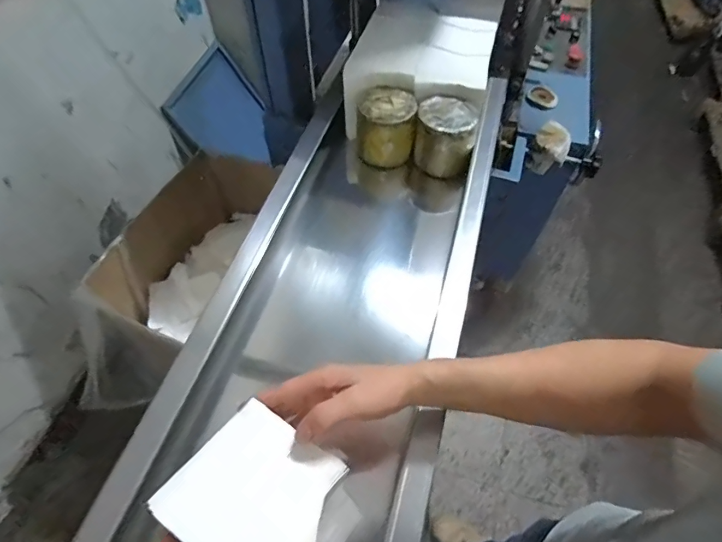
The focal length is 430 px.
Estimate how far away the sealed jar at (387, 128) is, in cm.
70.0
